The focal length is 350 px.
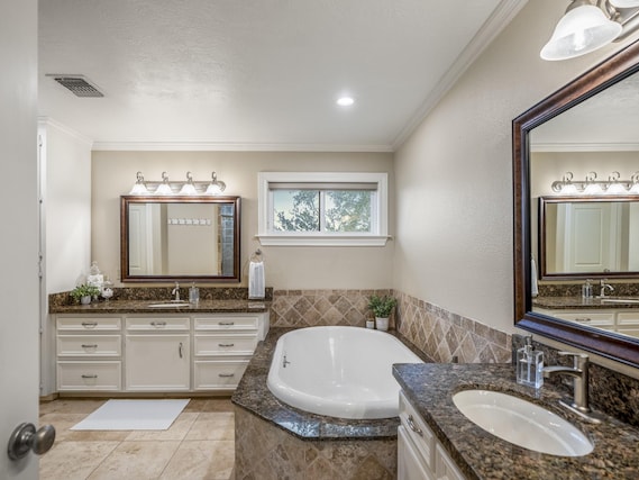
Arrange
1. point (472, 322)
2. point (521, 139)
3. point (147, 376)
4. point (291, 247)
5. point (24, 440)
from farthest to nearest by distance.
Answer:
1. point (291, 247)
2. point (147, 376)
3. point (472, 322)
4. point (521, 139)
5. point (24, 440)

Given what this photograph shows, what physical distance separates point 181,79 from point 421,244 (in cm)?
220

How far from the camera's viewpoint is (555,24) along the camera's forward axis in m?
1.39

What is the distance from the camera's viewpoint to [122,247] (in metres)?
3.70

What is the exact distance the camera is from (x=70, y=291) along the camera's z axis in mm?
3401

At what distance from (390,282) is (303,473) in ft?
7.99

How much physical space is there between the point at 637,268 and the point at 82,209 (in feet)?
14.0

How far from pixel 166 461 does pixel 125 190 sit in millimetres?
2723

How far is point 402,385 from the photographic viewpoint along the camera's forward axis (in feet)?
4.64

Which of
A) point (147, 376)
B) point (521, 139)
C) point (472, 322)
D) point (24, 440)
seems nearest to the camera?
point (24, 440)

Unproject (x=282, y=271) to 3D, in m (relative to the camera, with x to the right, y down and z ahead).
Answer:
(-0.41, 0.34, 3.79)

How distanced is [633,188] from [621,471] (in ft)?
2.60

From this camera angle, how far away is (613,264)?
1.16 meters

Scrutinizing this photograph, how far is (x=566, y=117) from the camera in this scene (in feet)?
4.42

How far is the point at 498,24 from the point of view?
1.73m

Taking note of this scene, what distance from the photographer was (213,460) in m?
2.33

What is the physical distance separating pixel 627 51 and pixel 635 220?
0.52m

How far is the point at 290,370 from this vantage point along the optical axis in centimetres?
286

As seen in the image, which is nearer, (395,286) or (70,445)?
(70,445)

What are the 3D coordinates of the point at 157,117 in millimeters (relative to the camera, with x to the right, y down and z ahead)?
(-1409, -1066, 3012)

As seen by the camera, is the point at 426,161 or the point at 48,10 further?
the point at 426,161

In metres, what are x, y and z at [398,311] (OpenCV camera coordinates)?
(0.81, 0.74, 3.62)
